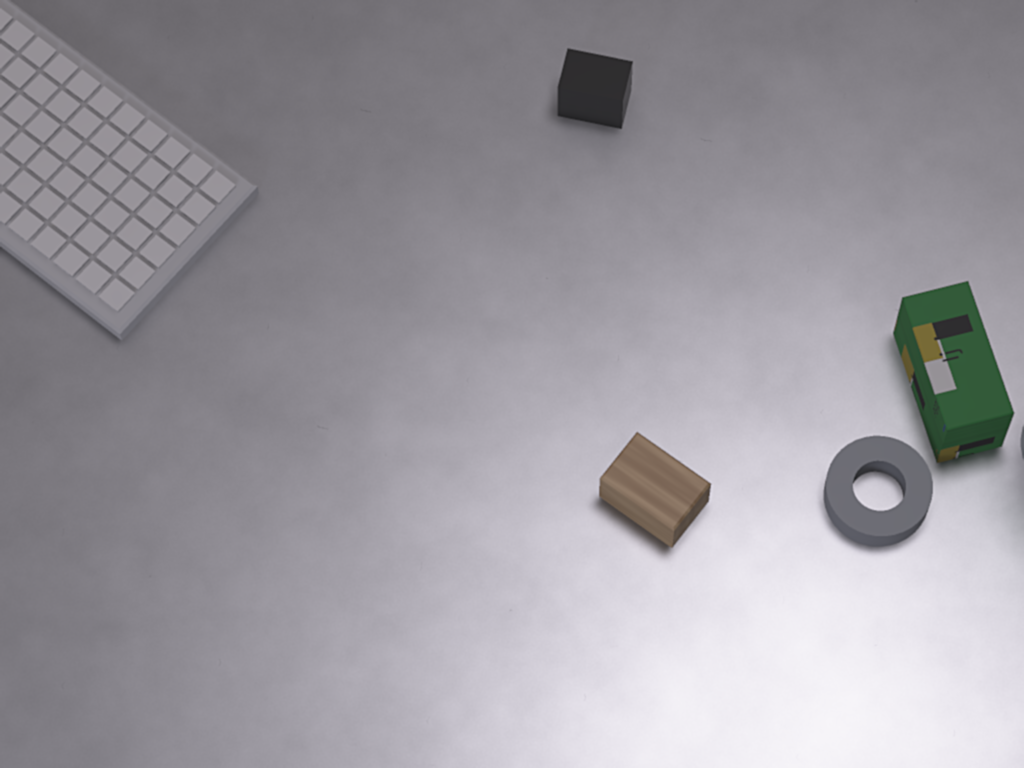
In the real scene, the box at [952, 372] and the block at [594, 88] are separated by 1.0 feet, point to point.
The box at [952, 372] sits 6.1 feet from the camera.
The block at [594, 88] appears at a camera distance of 6.4 feet.
